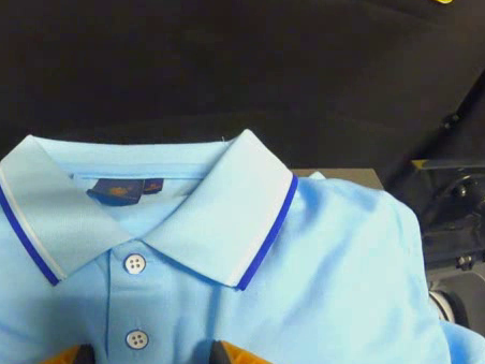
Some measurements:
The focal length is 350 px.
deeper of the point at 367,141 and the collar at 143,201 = the point at 367,141
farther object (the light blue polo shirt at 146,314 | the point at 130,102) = the point at 130,102
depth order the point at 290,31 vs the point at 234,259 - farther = the point at 290,31
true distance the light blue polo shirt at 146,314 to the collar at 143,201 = 2.7 inches
